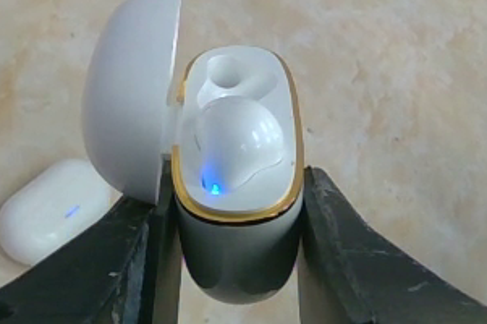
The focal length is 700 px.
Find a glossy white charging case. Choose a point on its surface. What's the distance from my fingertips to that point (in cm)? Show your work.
Where the fingertips would meet: pixel (236, 185), depth ~ 14.9 cm
Glossy white charging case: pixel (217, 122), depth ~ 11.6 cm
Forward = object depth - fingertip depth = 11.6 - 14.9 = -3.3 cm
Right of the fingertips ~ -0.3 cm
Down from the fingertips ~ -1.5 cm
Straight-line distance = sqrt(forward**2 + right**2 + down**2) = sqrt((-3.3)**2 + (-0.3)**2 + (-1.5)**2) = 3.6 cm
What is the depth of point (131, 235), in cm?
10.0
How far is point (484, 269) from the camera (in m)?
0.53
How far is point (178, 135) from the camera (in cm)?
12.0
